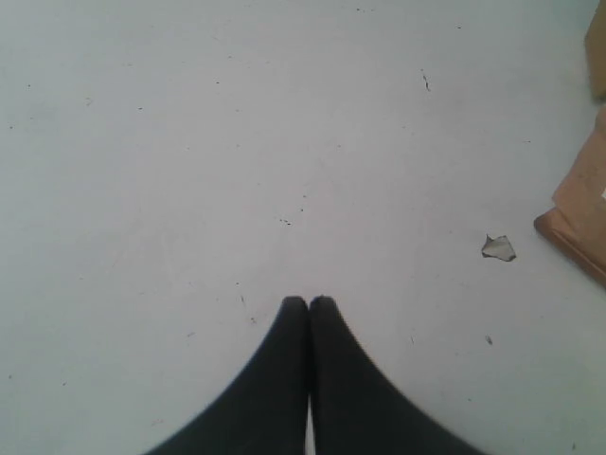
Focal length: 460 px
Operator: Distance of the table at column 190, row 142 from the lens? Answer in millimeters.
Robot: Somewhere near 409 millimeters.
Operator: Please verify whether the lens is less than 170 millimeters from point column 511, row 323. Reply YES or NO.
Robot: NO
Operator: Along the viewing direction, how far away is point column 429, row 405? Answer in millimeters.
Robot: I'd estimate 238 millimeters.
